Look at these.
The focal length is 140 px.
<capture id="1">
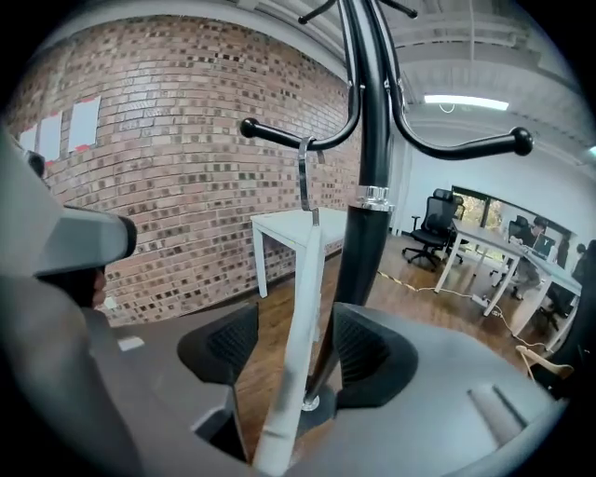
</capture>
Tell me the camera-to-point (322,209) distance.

1.374 meters

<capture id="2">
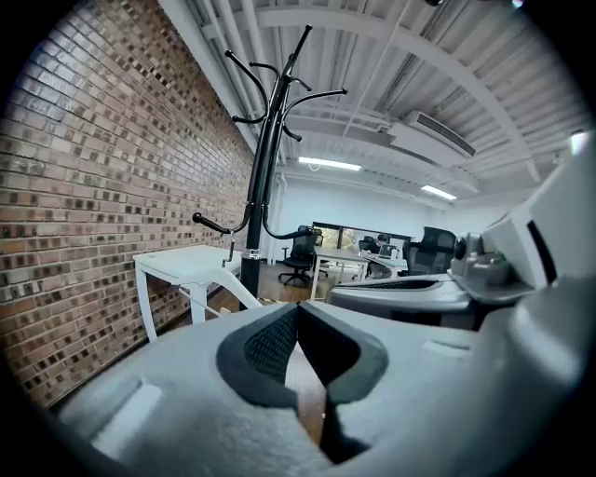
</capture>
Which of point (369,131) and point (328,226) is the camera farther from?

point (328,226)

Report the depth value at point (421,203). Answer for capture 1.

2.390 meters

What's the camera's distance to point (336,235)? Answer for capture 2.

4.087 meters

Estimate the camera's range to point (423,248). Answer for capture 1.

1.797 meters

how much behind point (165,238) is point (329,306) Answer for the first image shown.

0.474 meters

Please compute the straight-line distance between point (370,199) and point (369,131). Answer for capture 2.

2.252 meters

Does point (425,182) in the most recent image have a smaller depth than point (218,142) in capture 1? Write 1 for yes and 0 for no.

0

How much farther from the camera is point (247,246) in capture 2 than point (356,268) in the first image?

0.178 meters

